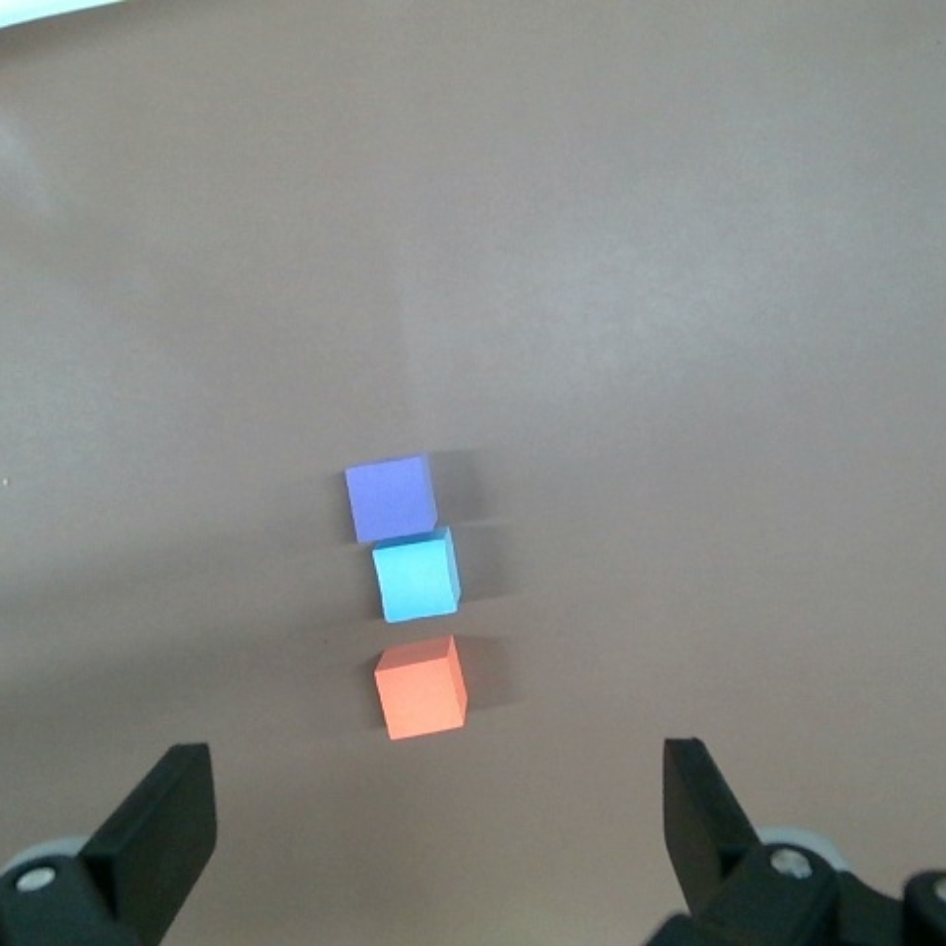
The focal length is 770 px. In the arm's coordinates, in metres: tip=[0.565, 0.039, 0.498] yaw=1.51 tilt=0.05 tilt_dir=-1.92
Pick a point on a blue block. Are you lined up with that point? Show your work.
Blue block: at (416, 570)
Where the gripper would land: (498, 485)
Offset right in the picture: about -0.064 m
Offset up in the picture: about -0.060 m
Picture right, in the arm's axes = (cos(yaw), sin(yaw)) = (cos(1.51), sin(1.51)) = (0.061, 0.998)
Picture up, in the arm's axes = (-sin(yaw), cos(yaw)) = (-0.998, 0.061)
Move = offset right * picture right + offset up * picture up = -0.064 * (0.061, 0.998) + (-0.060) * (-0.998, 0.061) = (0.056, -0.068) m
Target = tip + move = (0.565, 0.039) + (0.056, -0.068) = (0.621, -0.029) m
Length of the move = sqrt(0.056^2 + (-0.068)^2) = 0.088 m
Lined up (within 0.02 m)? 0.088 >= 0.02, so no
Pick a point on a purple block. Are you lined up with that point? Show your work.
Purple block: at (391, 491)
Where the gripper would land: (498, 485)
Offset right in the picture: about -0.083 m
Offset up in the picture: about 0.003 m
Picture right, in the arm's axes = (cos(yaw), sin(yaw)) = (cos(1.51), sin(1.51)) = (0.061, 0.998)
Picture up, in the arm's axes = (-sin(yaw), cos(yaw)) = (-0.998, 0.061)
Move = offset right * picture right + offset up * picture up = -0.083 * (0.061, 0.998) + 0.003 * (-0.998, 0.061) = (-0.008, -0.083) m
Target = tip + move = (0.565, 0.039) + (-0.008, -0.083) = (0.557, -0.044) m
Length of the move = sqrt((-0.008)^2 + (-0.083)^2) = 0.083 m
Lined up (within 0.02 m)? 0.083 >= 0.02, so no
